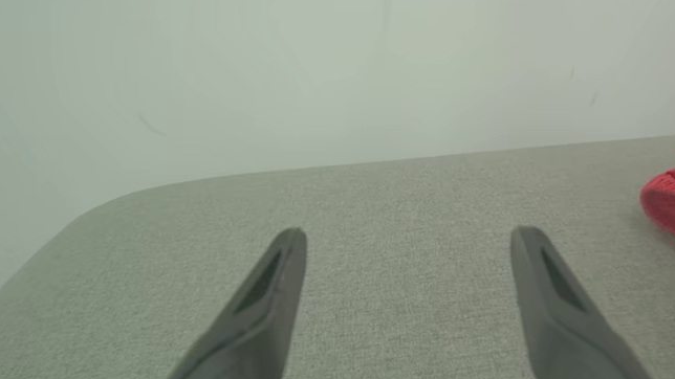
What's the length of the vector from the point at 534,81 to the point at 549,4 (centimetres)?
About 9.4 cm
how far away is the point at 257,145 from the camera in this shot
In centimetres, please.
About 70.3 cm
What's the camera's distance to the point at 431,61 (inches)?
About 25.6 in
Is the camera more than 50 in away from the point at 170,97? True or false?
False
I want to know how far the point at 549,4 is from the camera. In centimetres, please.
About 61.6 cm
